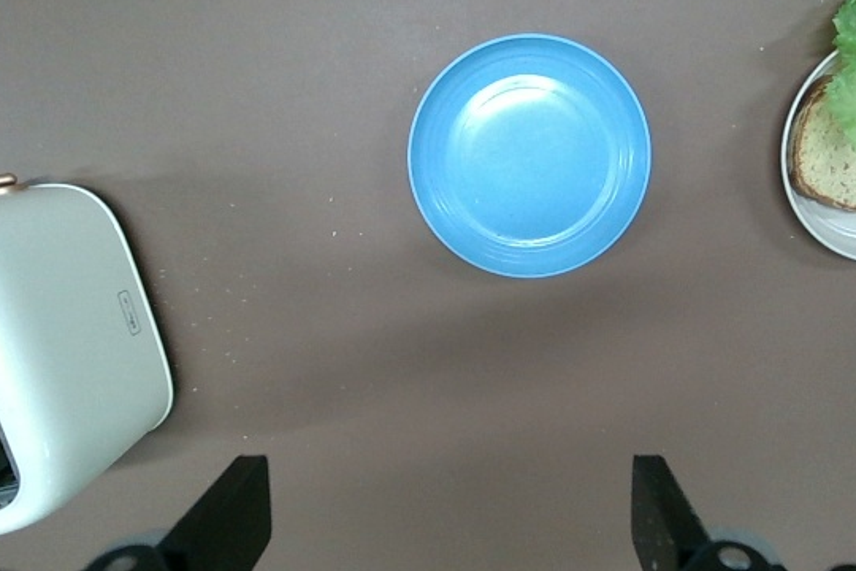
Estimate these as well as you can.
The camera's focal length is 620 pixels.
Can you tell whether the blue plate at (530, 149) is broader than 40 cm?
no
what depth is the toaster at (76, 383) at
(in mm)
Approximately 429 mm.
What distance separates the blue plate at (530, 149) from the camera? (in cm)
It's 51.7 cm away.
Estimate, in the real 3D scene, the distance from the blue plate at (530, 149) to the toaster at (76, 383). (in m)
They're about 0.379 m apart.
